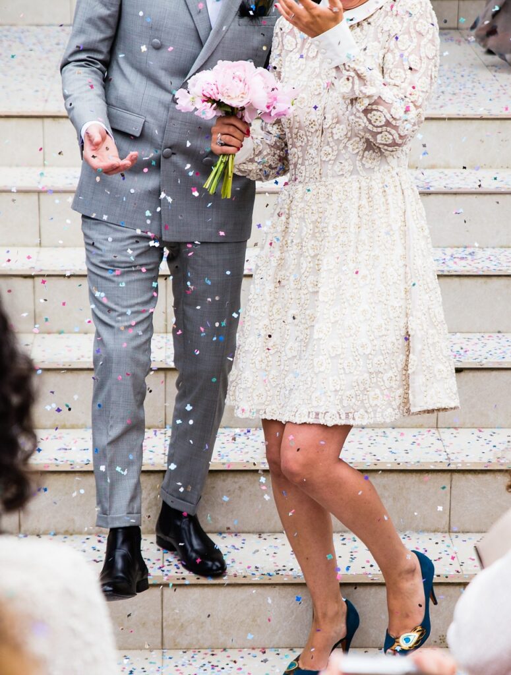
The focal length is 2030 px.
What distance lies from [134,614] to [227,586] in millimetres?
259

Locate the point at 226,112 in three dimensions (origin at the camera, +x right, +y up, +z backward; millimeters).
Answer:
(-67, 518, -4668)

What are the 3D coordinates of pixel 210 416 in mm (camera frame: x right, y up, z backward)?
(-124, -217, -5547)

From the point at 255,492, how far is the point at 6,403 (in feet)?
12.2

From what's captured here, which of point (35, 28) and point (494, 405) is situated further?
point (35, 28)

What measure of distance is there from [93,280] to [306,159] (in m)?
0.73

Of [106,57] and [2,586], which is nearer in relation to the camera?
[2,586]

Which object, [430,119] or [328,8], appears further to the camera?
[430,119]

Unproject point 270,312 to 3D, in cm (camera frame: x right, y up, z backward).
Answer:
(4, 6, -480)

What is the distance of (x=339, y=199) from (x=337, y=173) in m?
0.07

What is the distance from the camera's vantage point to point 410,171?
759cm

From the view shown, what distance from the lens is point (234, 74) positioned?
4527 mm

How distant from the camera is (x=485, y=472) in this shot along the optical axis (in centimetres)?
586

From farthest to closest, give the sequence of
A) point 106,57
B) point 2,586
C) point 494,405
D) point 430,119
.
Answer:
point 430,119 > point 494,405 > point 106,57 > point 2,586

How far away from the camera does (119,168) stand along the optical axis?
4629 mm

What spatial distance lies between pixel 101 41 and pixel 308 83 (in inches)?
23.3

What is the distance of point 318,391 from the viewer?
177 inches

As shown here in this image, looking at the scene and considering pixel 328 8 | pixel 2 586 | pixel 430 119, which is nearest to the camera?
pixel 2 586

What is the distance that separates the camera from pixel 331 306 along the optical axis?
457 centimetres

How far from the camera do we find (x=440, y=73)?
892 centimetres

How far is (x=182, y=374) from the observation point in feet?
18.1

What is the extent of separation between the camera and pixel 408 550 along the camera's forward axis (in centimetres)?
500

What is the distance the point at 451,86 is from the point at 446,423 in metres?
2.51
